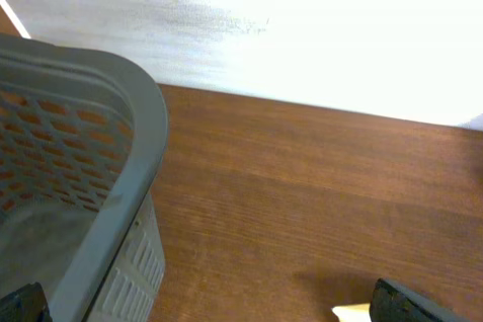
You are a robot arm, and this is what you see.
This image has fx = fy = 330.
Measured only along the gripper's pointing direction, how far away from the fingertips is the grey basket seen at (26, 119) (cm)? 22.6 cm.
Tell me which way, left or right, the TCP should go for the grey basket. Left.
